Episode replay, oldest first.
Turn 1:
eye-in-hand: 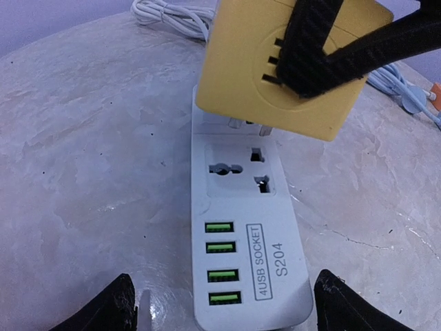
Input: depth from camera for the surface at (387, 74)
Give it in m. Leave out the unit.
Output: 0.247
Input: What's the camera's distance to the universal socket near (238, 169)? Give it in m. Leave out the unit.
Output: 0.128
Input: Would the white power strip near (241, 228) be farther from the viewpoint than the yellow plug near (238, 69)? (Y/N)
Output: Y
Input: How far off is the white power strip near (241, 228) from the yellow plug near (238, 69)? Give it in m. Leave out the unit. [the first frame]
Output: 0.065
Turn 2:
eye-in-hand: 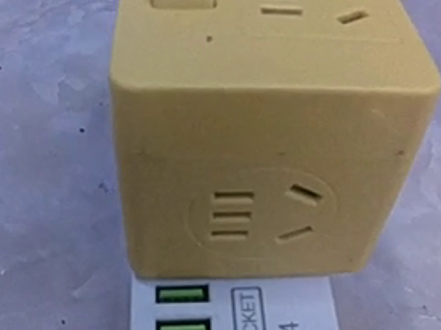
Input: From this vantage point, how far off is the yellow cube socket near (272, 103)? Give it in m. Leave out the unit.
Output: 0.093
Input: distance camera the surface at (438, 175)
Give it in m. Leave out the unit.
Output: 0.204
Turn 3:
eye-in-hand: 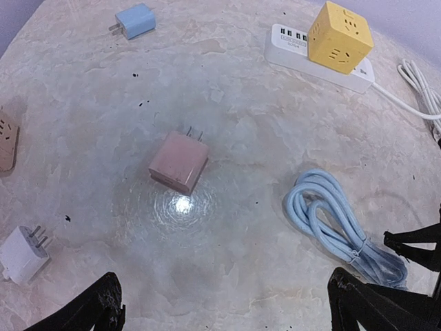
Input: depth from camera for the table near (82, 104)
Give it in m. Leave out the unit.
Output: 0.240
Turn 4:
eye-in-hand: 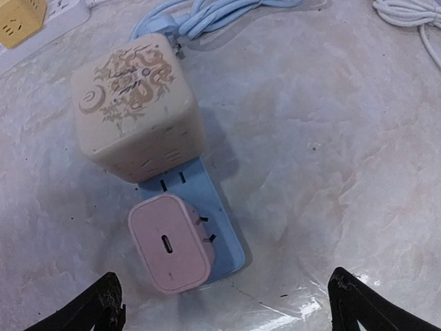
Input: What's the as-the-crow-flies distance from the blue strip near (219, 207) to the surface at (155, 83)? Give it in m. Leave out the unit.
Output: 0.080
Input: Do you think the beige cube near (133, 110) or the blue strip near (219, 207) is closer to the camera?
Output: beige cube
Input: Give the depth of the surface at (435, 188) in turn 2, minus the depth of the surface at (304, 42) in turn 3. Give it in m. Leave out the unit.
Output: -0.077
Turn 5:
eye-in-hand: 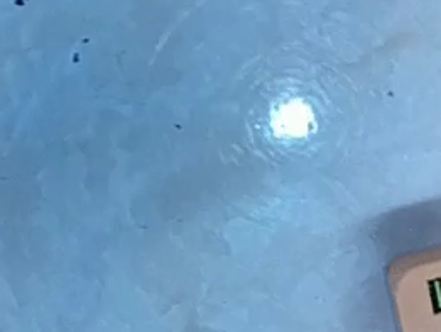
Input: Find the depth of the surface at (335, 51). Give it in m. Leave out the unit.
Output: 0.241
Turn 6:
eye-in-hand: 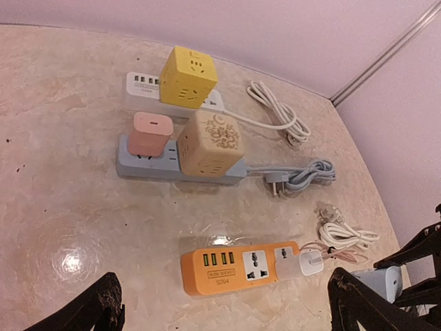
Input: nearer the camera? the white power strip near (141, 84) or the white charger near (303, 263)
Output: white charger
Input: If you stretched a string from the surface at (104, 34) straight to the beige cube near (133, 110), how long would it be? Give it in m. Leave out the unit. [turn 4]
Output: 0.199
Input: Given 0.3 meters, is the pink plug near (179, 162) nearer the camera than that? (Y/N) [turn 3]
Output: Y
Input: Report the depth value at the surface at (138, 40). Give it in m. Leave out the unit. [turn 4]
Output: 0.108
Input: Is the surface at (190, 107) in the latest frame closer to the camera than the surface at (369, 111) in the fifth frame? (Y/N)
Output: N
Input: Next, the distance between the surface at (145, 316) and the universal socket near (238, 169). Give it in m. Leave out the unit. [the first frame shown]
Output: 0.090
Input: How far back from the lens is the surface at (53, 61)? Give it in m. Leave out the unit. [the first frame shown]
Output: 0.256
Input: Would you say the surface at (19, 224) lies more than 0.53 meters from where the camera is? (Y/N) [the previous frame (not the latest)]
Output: N
